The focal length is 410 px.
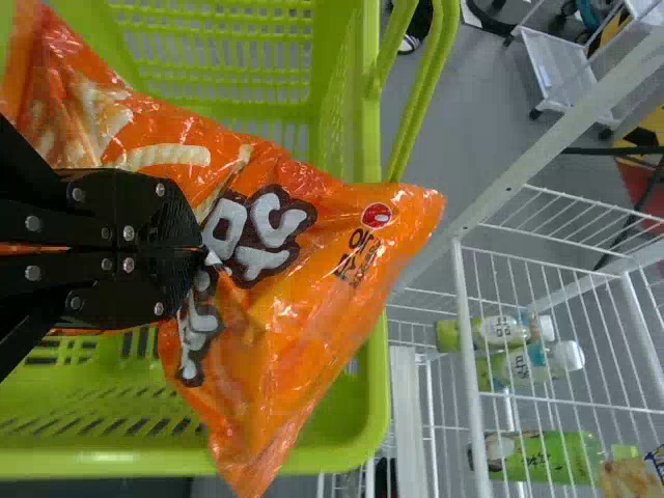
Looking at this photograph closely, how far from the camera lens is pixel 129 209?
0.130 metres

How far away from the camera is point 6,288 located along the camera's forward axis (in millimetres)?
87
